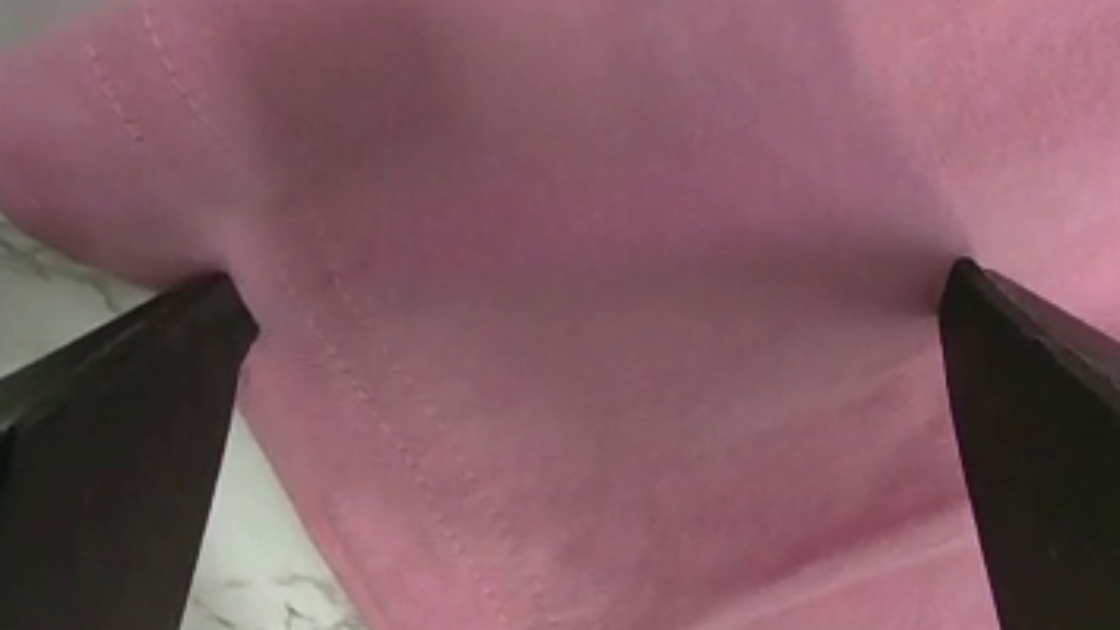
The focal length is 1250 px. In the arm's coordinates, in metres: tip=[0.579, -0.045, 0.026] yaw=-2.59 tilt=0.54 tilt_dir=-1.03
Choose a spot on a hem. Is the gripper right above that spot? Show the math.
Hem: at (397, 419)
Spot straight below the gripper: (583, 284)
Offset right in the picture ≈ -0.024 m
Offset up in the picture ≈ -0.019 m
Picture right, in the arm's axes = (cos(yaw), sin(yaw)) = (cos(-2.59), sin(-2.59)) = (-0.852, -0.524)
Picture up, in the arm's axes = (-sin(yaw), cos(yaw)) = (0.524, -0.852)
Move = offset right × picture right + offset up × picture up = -0.024 × (-0.852, -0.524) + (-0.019) × (0.524, -0.852) = (0.010, 0.029) m
Target = tip + move = (0.579, -0.045) + (0.010, 0.029) = (0.589, -0.016) m
Distance to move = √(0.010² + 0.029²) = 0.031 m
Lined up (within 0.02 m)? 0.031 ≥ 0.02, so no
